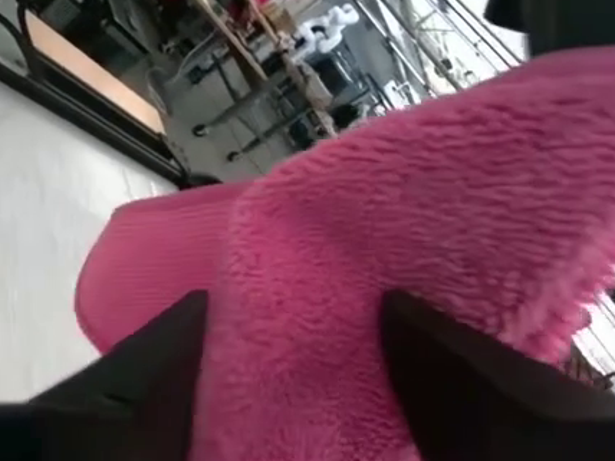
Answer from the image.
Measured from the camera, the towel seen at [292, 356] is 100 millimetres away.
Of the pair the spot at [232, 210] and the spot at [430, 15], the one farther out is the spot at [430, 15].
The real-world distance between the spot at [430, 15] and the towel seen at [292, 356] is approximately 4222 millimetres.
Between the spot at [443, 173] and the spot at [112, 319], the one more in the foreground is the spot at [443, 173].
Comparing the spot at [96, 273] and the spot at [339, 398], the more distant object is the spot at [96, 273].
